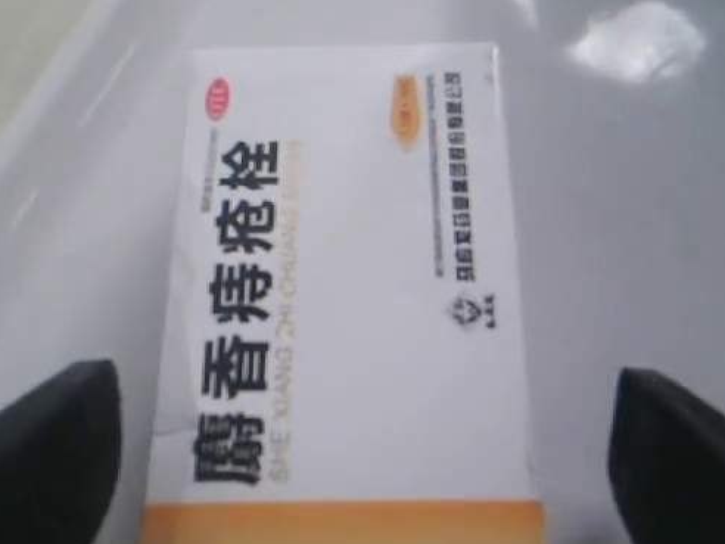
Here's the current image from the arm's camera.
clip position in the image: not in the image
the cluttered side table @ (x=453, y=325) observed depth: not in frame
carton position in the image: (x=342, y=330)
